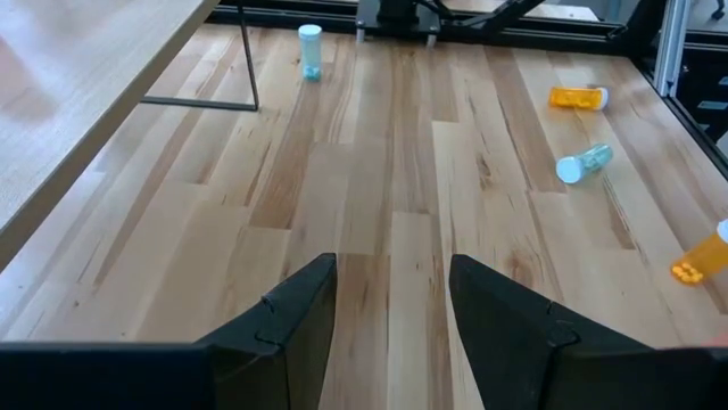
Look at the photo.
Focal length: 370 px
If a line-scan sensor read this frame column by column starting from the right edge, which would it capture first, the white cap @ [570, 169] or the orange bottle @ [703, 260]?
A. the orange bottle B. the white cap
=> A.
If a robot told to pick up whichever of the orange bottle @ [703, 260] or the white cap @ [570, 169] is on the right grabbed the wrong one, which did it grab?
A. the white cap B. the orange bottle
=> A.
